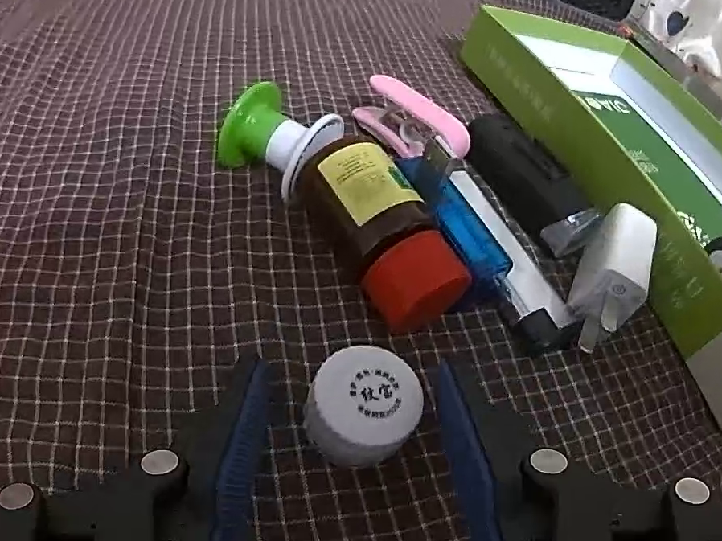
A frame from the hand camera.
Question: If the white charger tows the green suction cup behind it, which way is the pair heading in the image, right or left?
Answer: right

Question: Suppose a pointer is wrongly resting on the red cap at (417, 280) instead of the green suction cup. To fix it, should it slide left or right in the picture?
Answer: left

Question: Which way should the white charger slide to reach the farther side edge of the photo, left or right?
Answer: left

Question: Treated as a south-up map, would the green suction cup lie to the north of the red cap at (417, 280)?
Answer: no

